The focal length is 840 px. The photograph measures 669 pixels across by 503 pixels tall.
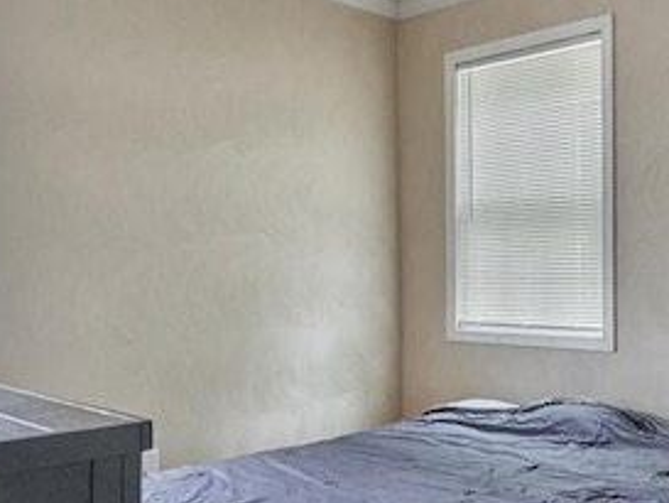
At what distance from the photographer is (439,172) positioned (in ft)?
14.4

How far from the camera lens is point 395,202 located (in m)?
4.61

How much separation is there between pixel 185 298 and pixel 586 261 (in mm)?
1790

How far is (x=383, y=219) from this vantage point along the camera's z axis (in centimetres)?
455

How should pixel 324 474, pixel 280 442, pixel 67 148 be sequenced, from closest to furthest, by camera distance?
pixel 324 474, pixel 67 148, pixel 280 442

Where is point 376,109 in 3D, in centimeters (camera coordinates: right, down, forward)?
(24, -76, 453)

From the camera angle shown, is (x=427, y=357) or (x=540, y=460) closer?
(x=540, y=460)

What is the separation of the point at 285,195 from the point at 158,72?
0.82 meters

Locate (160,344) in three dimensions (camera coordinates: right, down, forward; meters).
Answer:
(-0.71, 0.39, 3.63)

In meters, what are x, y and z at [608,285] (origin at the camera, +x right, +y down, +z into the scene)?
(1.22, 0.15, 3.61)

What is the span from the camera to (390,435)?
3369 millimetres

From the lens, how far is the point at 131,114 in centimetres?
358

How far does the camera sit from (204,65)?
12.5 feet

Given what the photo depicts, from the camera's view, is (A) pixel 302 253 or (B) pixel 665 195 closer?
(B) pixel 665 195

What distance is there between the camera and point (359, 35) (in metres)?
4.46

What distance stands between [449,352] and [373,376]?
0.43 meters

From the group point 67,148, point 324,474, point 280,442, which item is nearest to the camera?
point 324,474

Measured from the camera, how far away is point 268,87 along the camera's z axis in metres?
4.05

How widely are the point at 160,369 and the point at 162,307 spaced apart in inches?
10.1

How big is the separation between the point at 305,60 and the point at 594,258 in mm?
1700

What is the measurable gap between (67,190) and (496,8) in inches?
86.1

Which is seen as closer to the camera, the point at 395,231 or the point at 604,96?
the point at 604,96

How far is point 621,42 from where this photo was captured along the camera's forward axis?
142 inches
